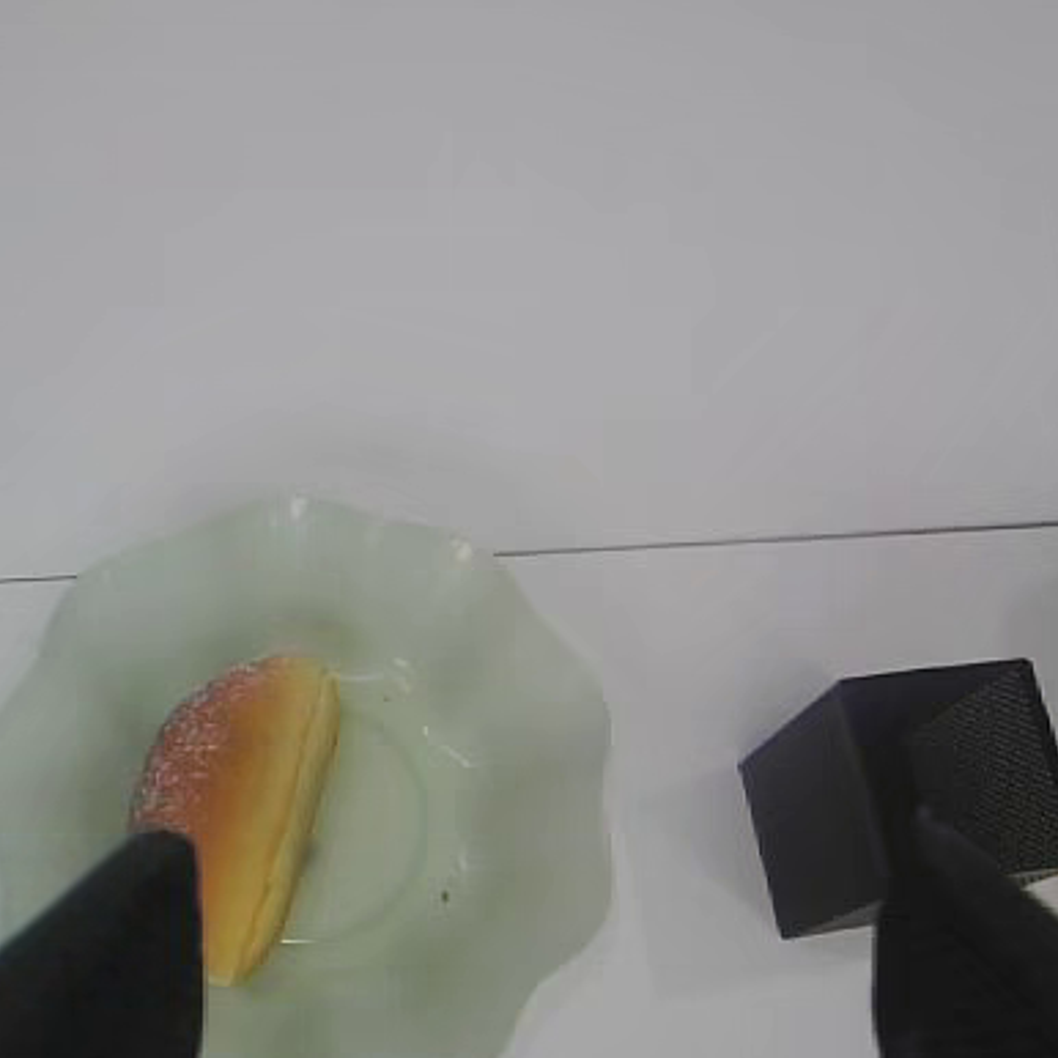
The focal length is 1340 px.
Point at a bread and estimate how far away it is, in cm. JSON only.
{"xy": [237, 763], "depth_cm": 45.7}
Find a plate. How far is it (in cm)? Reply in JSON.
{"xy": [456, 875], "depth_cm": 51.3}
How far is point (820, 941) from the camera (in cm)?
53.2
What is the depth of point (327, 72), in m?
0.66
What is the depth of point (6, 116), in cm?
61.8
